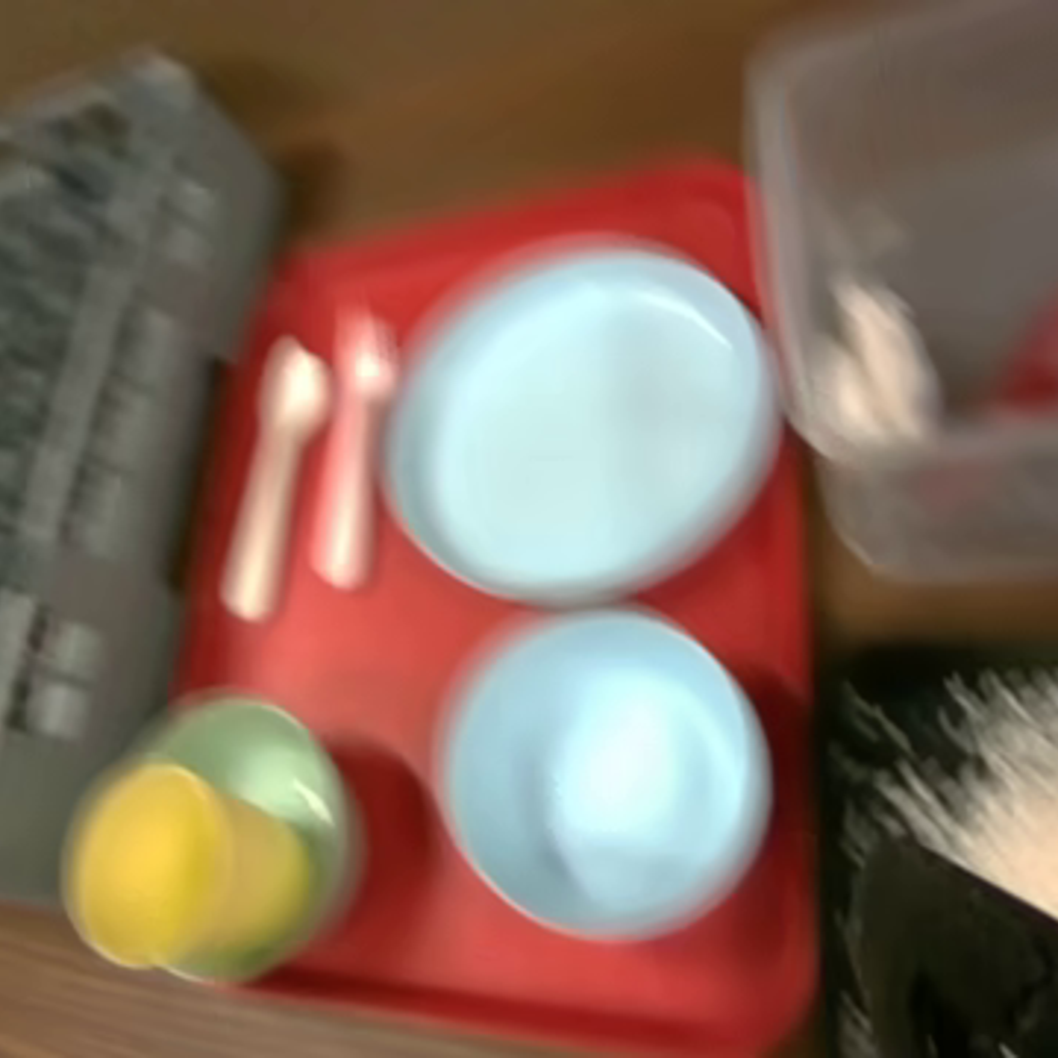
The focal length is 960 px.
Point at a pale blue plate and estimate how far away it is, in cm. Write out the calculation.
Position in the image: (583, 439)
Edge pixels: (416, 539), (751, 316)
Apparent size = √((751 - 416)² + (539 - 316)²) = 402 px
True size ≈ 18.4 cm
Depth = focal length · true size / apparent size = 960 · 18.4 / 402 = 43.9 cm
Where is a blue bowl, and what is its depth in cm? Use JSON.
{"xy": [601, 739], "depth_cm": 39.7}
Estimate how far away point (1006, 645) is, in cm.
34.7
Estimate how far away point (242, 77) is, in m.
0.638
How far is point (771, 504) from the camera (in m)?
0.403
